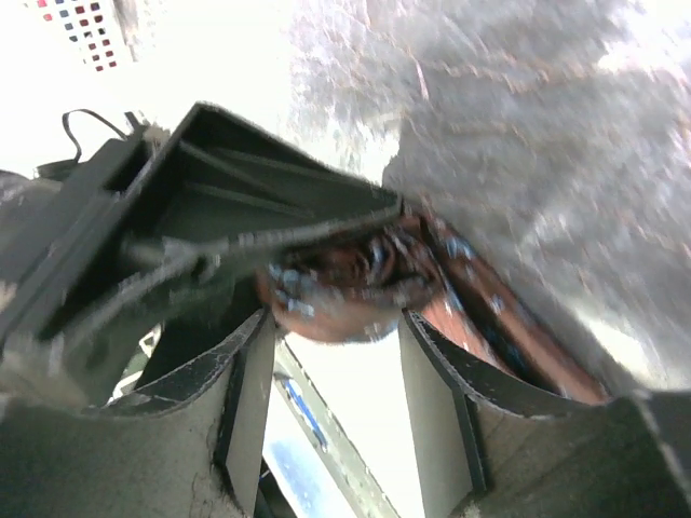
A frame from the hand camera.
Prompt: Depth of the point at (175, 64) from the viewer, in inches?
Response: 12.8

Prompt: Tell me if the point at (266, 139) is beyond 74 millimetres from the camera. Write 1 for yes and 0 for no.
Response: 1

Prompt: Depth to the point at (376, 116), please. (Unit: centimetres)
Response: 15.7

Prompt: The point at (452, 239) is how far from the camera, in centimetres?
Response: 14.7

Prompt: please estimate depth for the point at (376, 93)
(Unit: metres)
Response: 0.153

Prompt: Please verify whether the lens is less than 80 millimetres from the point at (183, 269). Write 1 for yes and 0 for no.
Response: 0

